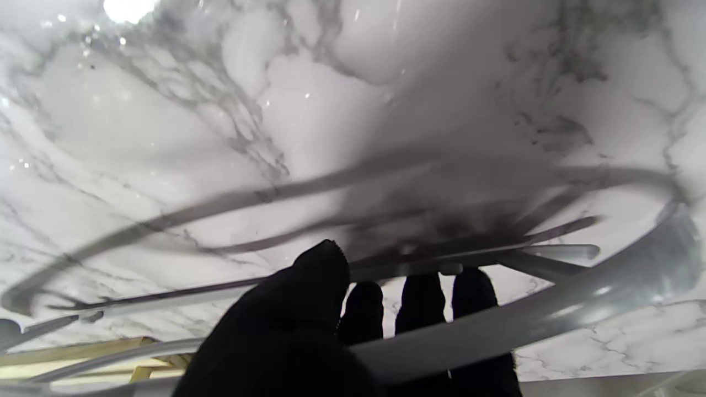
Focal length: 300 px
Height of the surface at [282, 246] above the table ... 0 in
